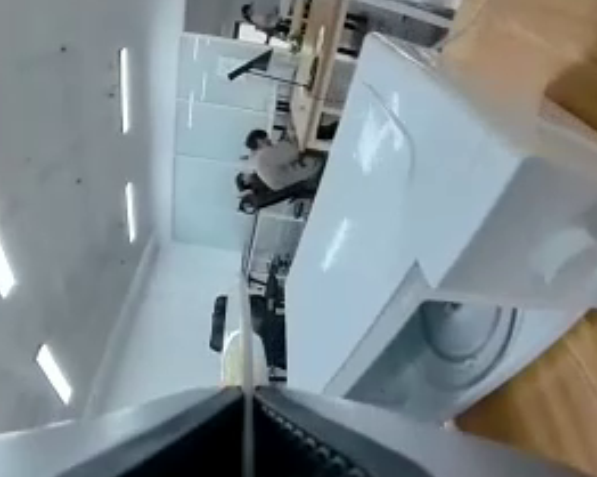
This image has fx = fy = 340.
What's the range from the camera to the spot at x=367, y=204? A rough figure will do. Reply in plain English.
It's about 32 cm away.
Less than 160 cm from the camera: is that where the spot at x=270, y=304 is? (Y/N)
N
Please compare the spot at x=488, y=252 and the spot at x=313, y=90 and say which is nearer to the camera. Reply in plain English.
The spot at x=488, y=252 is closest.
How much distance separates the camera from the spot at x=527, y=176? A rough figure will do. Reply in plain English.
The camera is 15 cm from the spot at x=527, y=176.
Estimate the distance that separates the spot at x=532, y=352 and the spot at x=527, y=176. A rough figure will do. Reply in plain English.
I get 30 cm.
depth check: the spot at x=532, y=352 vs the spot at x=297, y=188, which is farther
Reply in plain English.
I think the spot at x=297, y=188.
